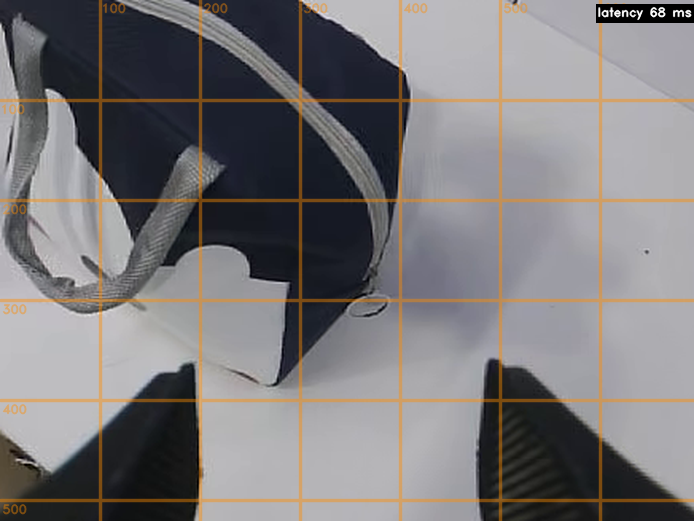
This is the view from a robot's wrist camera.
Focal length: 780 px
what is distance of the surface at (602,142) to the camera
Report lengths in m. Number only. 0.680
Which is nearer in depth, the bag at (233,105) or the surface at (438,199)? bag at (233,105)
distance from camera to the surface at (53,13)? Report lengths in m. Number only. 0.384
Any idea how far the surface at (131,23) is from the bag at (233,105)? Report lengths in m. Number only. 0.074
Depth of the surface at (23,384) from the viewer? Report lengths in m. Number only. 0.496
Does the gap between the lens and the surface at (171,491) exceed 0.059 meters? yes
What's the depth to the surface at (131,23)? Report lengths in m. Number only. 0.381
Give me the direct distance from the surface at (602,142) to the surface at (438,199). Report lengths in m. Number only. 0.169
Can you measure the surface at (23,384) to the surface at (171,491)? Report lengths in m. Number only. 0.436
